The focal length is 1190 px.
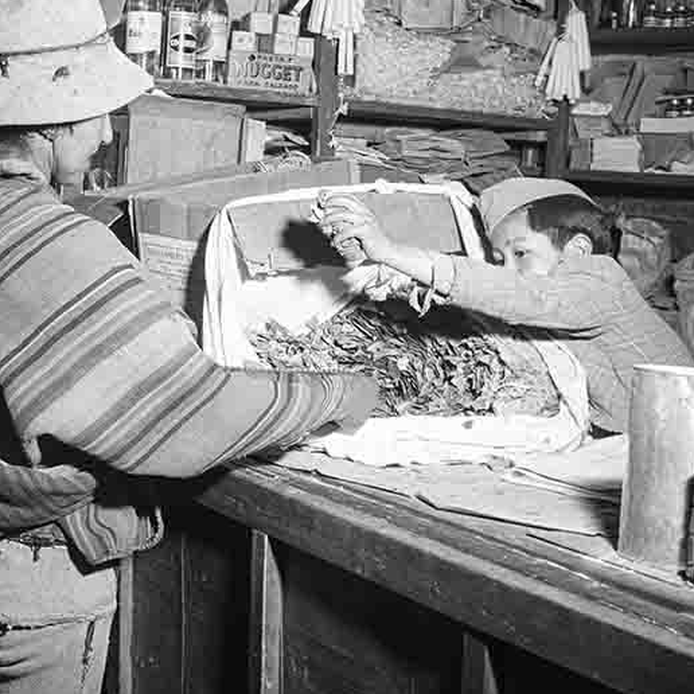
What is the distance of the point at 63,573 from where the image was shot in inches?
80.4

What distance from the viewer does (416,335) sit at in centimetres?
240

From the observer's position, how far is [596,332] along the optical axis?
97.2 inches

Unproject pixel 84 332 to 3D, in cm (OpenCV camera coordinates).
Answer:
(-38, -2, 172)

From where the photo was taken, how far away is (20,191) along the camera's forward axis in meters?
1.83

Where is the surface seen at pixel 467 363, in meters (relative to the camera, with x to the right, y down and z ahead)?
(0.23, 0.03, 2.30)

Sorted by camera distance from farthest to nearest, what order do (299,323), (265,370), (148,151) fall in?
(148,151) > (299,323) > (265,370)

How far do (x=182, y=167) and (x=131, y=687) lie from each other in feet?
7.00

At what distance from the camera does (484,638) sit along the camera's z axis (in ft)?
4.98

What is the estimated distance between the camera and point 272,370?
6.59 feet

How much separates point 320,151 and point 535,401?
2168mm

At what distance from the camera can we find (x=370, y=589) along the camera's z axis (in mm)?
1764

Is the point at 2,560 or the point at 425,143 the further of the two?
the point at 425,143

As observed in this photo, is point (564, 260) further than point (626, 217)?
No

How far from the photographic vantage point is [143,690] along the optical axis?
7.48 ft

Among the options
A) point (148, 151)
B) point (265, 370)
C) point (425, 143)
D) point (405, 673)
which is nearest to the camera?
point (405, 673)

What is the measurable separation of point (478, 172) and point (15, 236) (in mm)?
3273

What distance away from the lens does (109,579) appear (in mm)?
2115

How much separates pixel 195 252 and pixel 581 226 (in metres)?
0.83

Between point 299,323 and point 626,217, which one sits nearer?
point 299,323

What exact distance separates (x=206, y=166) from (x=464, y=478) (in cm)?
240

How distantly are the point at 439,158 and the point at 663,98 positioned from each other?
3.48 ft

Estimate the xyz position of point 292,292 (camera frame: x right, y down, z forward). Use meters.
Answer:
(-0.11, -0.11, 2.42)
